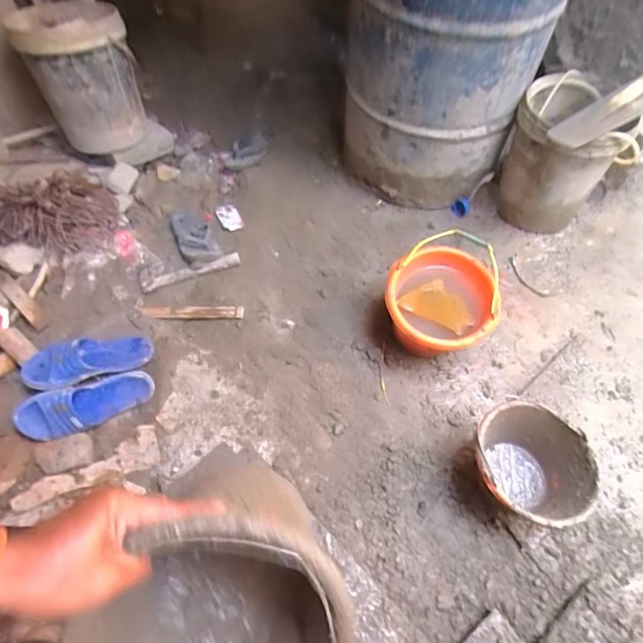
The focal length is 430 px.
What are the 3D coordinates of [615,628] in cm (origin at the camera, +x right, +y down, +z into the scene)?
(53.7, 56.0, 75.6)

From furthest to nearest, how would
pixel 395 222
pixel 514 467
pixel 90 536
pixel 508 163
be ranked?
pixel 395 222 > pixel 508 163 > pixel 514 467 > pixel 90 536

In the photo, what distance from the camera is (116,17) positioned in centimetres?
120.3

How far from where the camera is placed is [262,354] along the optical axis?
1.155 meters

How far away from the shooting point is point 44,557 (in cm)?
29.5

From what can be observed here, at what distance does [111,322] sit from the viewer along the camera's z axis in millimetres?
1191

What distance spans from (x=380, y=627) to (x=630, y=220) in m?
1.365

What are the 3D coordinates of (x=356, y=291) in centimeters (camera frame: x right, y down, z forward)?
(10.6, -8.8, 128.0)

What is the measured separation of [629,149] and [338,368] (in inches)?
37.44

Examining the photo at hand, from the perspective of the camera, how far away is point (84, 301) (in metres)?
1.220

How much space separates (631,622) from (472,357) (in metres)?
0.623

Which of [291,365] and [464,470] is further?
[291,365]

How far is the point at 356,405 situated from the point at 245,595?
618 mm

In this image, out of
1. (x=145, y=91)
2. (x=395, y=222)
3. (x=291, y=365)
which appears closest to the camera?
(x=291, y=365)

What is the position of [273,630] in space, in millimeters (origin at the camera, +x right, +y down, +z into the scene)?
(-52, 337, 464)

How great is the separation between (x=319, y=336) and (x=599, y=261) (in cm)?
90.5

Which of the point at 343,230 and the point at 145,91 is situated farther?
the point at 145,91

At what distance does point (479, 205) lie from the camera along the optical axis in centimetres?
141.7

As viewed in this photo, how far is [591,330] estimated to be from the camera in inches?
46.19

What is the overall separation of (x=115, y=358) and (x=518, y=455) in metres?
1.019

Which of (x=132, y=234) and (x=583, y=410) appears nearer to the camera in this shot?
(x=583, y=410)

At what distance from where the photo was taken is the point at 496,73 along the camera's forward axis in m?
1.032

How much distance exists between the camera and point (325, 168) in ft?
4.954
